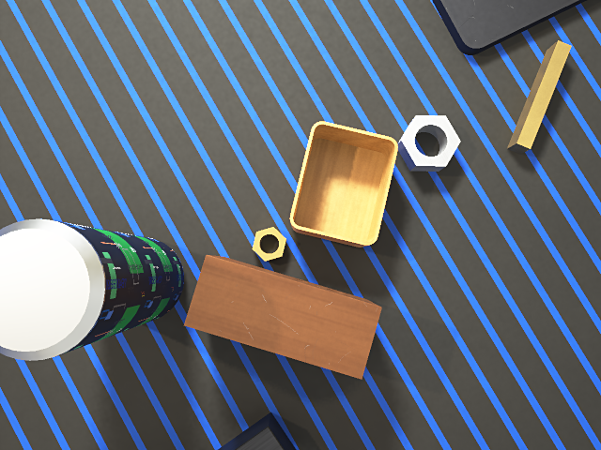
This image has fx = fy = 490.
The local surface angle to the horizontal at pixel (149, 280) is 90 degrees.
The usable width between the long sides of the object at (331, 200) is 48mm.
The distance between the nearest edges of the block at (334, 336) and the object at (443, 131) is 88mm.
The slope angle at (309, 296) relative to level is 0 degrees.
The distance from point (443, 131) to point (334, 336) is 146mm.
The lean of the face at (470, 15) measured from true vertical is 90 degrees.
